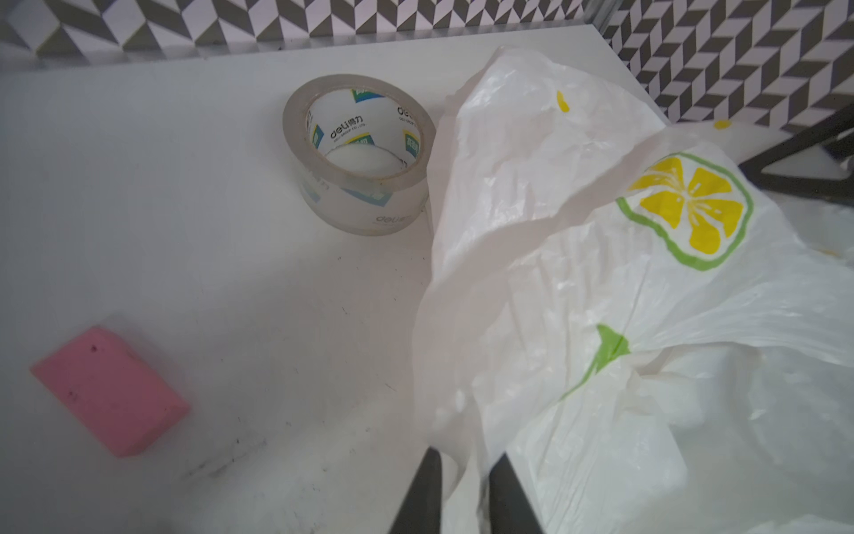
What's the planar correction from the current tool axis to the plastic bag at [633, 336]? Roughly is fine.
=> 69 millimeters right and 21 millimeters up
how far ahead of the gripper tips is the pink eraser block at [105, 384] along its axis
Roughly is fine.
=> 54 millimeters
In this picture, the pink eraser block at [105, 384] is left of the gripper or right?
=> left
How far ahead along the tool axis is the plastic bag at [633, 336] from the TCP? Roughly is fine.
=> 33 millimeters
